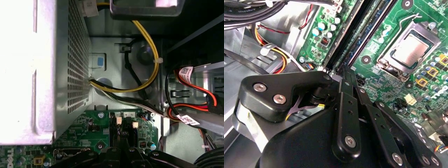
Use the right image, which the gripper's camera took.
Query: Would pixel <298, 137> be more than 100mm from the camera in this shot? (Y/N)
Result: N
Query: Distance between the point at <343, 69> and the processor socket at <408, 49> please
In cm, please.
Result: 8.3cm
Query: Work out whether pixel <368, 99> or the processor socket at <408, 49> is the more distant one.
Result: the processor socket at <408, 49>
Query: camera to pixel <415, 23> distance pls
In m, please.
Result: 0.153m
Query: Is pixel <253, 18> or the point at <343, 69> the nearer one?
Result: pixel <253, 18>
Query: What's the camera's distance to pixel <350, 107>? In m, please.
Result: 0.089m
